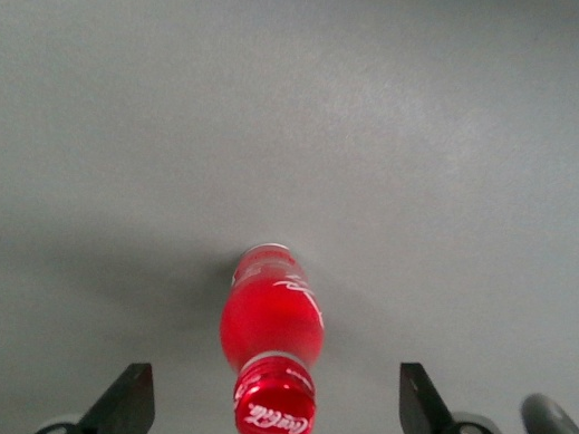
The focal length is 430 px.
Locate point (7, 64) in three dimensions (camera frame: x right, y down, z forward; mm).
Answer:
(-172, -93, 265)

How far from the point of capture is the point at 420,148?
29.0 cm

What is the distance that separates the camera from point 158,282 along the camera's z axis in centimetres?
28.7

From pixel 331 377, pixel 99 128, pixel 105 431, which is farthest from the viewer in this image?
pixel 331 377

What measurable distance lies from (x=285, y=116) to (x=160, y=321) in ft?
0.527

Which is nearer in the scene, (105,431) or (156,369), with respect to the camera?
(105,431)

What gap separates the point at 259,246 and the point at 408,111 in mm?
135

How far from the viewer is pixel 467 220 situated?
0.299 m

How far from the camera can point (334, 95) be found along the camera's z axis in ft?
0.925

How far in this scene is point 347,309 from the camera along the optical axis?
0.298m

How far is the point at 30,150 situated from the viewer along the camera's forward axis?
0.271 metres

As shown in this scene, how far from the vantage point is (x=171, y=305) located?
290 millimetres

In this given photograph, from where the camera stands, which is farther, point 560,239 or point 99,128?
point 560,239

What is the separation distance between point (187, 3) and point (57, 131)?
0.114 metres

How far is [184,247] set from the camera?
0.286 m

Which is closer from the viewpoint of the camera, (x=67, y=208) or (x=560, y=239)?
(x=67, y=208)

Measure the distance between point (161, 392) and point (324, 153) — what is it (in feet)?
0.651

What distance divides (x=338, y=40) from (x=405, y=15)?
1.87 inches

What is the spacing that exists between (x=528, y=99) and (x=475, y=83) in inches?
1.58

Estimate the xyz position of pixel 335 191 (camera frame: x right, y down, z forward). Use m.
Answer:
(0.031, -0.017, 0.289)

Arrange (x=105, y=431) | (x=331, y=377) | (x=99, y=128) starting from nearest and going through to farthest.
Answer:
(x=105, y=431), (x=99, y=128), (x=331, y=377)

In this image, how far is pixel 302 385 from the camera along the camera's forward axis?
4.99 inches

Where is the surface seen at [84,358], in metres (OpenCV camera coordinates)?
(-0.138, 0.096, 0.289)
